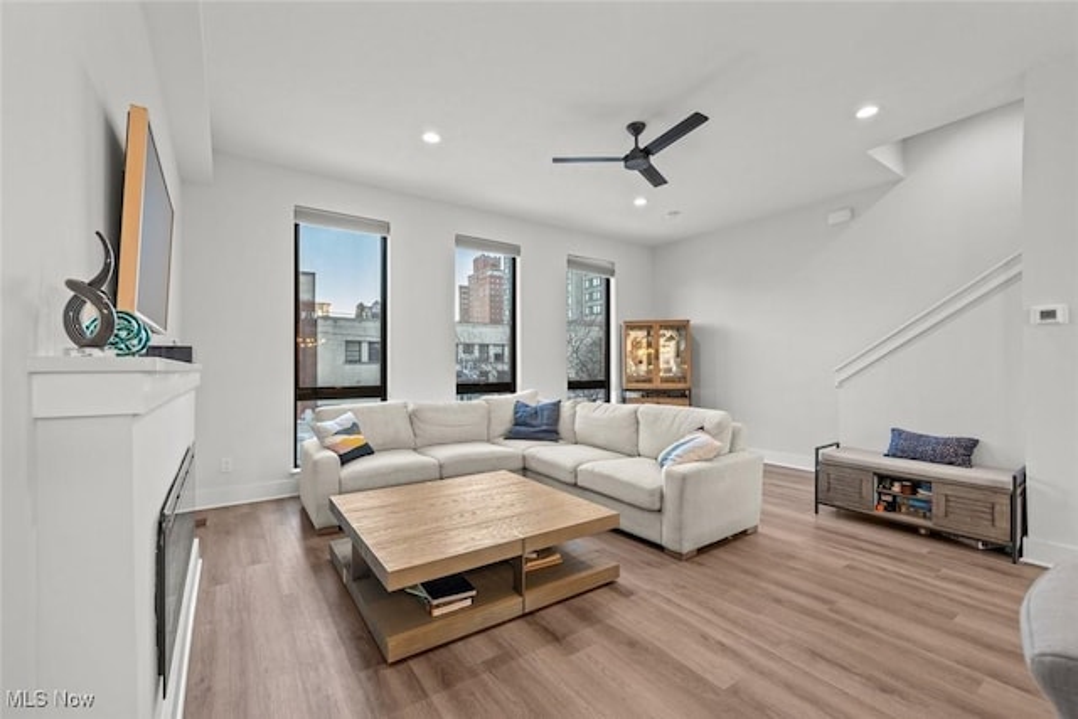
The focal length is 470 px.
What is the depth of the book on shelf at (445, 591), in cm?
216.2
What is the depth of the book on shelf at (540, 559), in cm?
254.7
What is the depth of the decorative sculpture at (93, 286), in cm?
99.4
